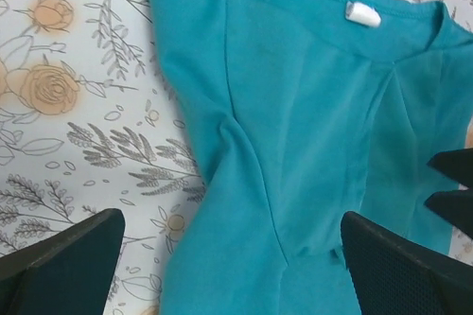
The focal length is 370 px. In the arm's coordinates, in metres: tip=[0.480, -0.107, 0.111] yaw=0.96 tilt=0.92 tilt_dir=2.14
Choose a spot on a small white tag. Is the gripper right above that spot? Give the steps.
Small white tag: pixel (359, 12)
Where the gripper would land: (167, 196)
Offset right in the picture ≈ 0.135 m
Offset up in the picture ≈ 0.128 m
Picture right, in the arm's axes = (cos(yaw), sin(yaw)) = (cos(0.96), sin(0.96)) = (0.574, 0.819)
Picture up, in the arm's axes = (-sin(yaw), cos(yaw)) = (-0.819, 0.574)
Move = offset right · picture right + offset up · picture up = 0.135 · (0.574, 0.819) + 0.128 · (-0.819, 0.574) = (-0.027, 0.184) m
Goal = tip + move = (0.480, -0.107) + (-0.027, 0.184) = (0.453, 0.077) m
Distance to move = √((-0.027)² + 0.184²) = 0.186 m
Lined up (within 0.02 m)? 0.186 ≥ 0.02, so no
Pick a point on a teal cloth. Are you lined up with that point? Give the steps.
Teal cloth: pixel (319, 113)
Where the gripper would land: (167, 196)
Offset right in the picture ≈ 0.101 m
Offset up in the picture ≈ 0.054 m
Picture right, in the arm's axes = (cos(yaw), sin(yaw)) = (cos(0.96), sin(0.96)) = (0.574, 0.819)
Picture up, in the arm's axes = (-sin(yaw), cos(yaw)) = (-0.819, 0.574)
Move = offset right · picture right + offset up · picture up = 0.101 · (0.574, 0.819) + 0.054 · (-0.819, 0.574) = (0.014, 0.114) m
Goal = tip + move = (0.480, -0.107) + (0.014, 0.114) = (0.494, 0.007) m
Distance to move = √(0.014² + 0.114²) = 0.115 m
Lined up (within 0.02 m)? 0.115 ≥ 0.02, so no
